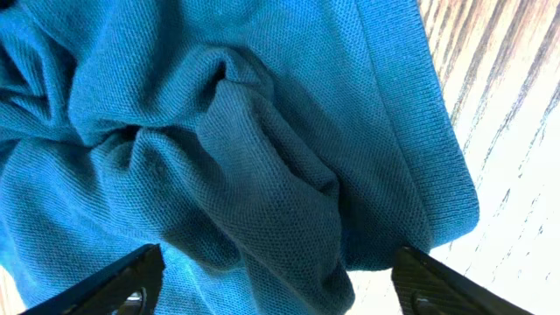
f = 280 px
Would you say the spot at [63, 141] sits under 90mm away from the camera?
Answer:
No.
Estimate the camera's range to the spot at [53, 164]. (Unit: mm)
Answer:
About 117mm from the camera.
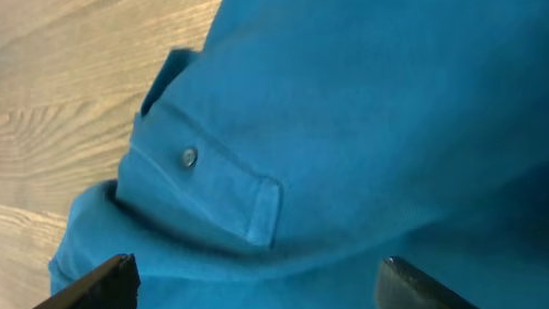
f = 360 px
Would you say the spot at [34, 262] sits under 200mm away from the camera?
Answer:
No.
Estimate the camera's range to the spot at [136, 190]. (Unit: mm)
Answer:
About 233mm from the camera.
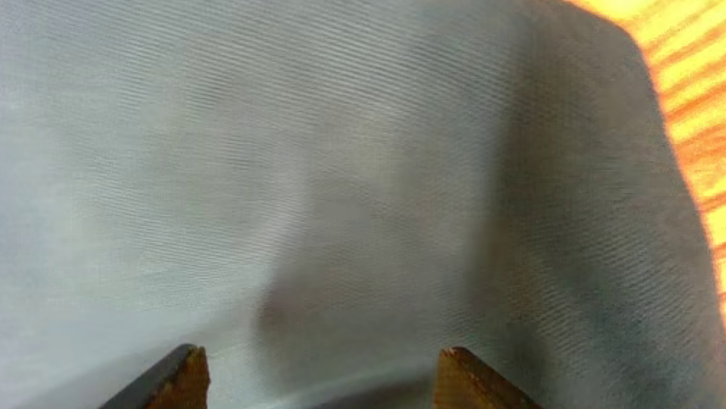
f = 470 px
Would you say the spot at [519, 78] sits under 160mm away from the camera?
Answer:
Yes.
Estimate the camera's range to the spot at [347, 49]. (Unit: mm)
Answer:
About 114mm from the camera.
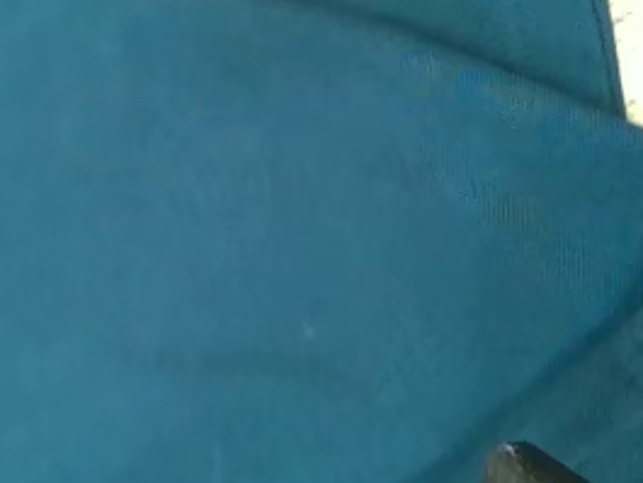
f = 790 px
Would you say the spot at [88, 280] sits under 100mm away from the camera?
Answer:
No.
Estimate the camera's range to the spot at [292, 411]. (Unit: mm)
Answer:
About 250mm from the camera.
